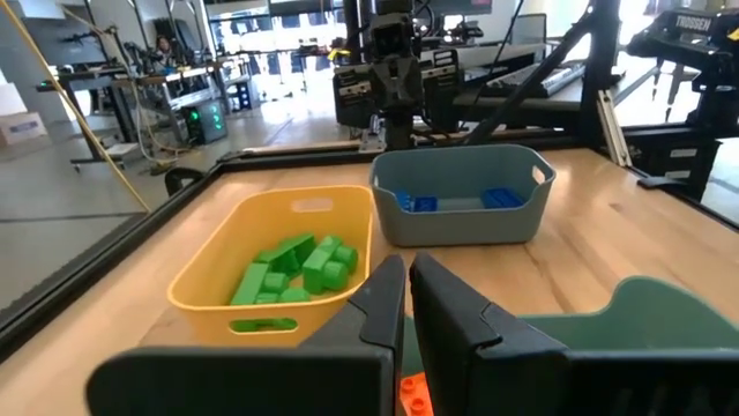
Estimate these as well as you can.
1. How far away does the surface at <139, 163> sit from the point where this was shot, in cm? Roughly is fine. Just the number.
407
2. what is distance of the surface at <259, 324> to the camera
[cm] Roughly is fine. Just the number.
27
3. Depth check: which is nearer the camera, the surface at <253, 96> or the surface at <469, 81>?
surface at <469, 81>
4. distance camera the surface at <437, 390>
[cm] Roughly is fine. Just the number.
8
5. Tell me how far into the scene the surface at <106, 105> sits, measured from the camera. [cm] Roughly is fine. Just the number.
443
6. Estimate the distance from the camera to the surface at <341, 261>. [cm] Roughly is fine. Just the number.
39
7. So how far is the surface at <253, 96> from the surface at <437, 390>, in cm? Roughly is fine. Just the number.
575
